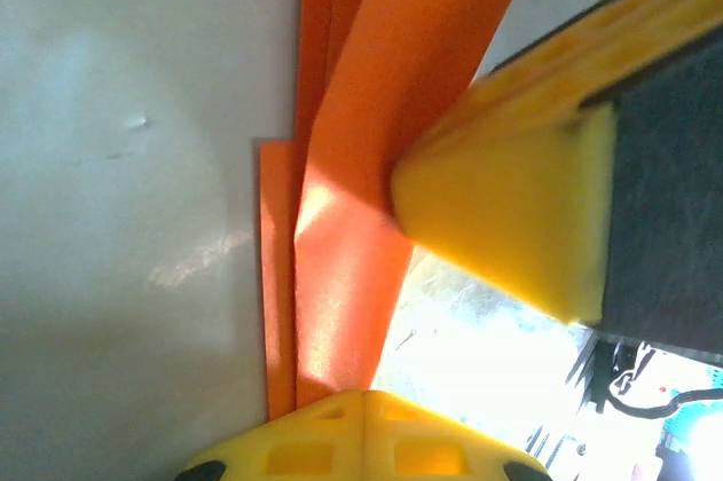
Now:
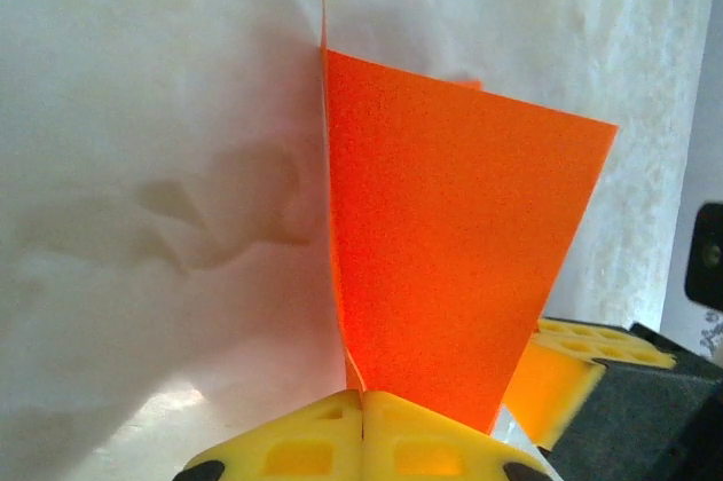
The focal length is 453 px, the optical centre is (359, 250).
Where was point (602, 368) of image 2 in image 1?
moved
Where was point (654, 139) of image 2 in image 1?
out of view
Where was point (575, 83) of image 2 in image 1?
out of view
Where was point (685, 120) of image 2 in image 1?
out of view
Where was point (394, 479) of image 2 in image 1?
on the gripper
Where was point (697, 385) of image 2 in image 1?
out of view
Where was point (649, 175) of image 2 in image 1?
out of view
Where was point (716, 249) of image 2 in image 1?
out of view
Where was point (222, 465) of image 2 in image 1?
on the gripper
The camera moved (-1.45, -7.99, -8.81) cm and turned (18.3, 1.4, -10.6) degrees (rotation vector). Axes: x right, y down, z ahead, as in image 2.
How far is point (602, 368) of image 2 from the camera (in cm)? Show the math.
Same point in image 1: it moved, so can't triangulate
Depth ≈ 13.7 cm
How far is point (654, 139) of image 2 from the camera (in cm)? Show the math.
Same point in image 1: out of view, so can't triangulate
Depth ≈ 38.9 cm
